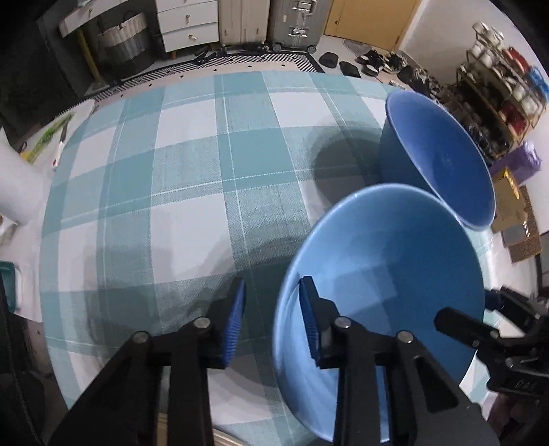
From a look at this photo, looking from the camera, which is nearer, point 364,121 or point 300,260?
point 300,260

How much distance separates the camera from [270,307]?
16.7cm

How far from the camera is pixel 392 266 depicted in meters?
0.161

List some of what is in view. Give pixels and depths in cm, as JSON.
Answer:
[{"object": "desk", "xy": [192, 165], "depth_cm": 20.2}, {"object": "lighter blue bowl", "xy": [395, 274], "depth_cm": 16.2}]

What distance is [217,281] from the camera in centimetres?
17.0

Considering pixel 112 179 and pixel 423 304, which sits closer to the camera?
pixel 423 304

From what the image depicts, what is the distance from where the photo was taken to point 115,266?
16.2 centimetres

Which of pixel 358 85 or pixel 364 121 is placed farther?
pixel 358 85

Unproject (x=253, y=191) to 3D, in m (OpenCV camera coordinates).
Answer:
(-0.018, -0.035, 0.198)

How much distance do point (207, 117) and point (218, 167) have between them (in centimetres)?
8.1

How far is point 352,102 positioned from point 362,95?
0.128ft

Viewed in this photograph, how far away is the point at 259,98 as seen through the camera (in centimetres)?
24.2

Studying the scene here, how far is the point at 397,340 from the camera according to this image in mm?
62

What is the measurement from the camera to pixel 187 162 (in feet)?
0.664

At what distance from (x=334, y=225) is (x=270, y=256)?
0.083 metres

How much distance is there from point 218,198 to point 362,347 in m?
0.170

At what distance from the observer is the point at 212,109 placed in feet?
0.752

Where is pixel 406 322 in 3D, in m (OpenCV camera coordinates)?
(0.124, 0.087, 0.152)
